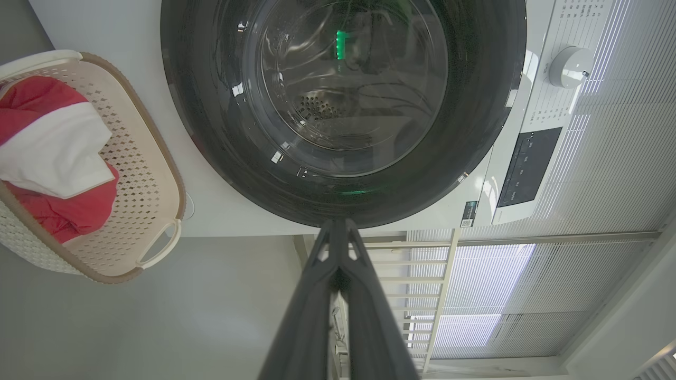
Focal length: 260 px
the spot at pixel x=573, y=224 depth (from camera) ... 1804 millimeters.
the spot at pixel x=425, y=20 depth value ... 351 millimeters.
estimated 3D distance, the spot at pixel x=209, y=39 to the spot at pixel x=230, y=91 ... 72 millimeters.
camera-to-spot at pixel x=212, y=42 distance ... 350 millimeters.
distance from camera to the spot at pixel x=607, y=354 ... 2028 millimeters.
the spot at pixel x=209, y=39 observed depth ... 346 millimeters.
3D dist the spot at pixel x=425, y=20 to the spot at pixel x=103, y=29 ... 466 millimeters.
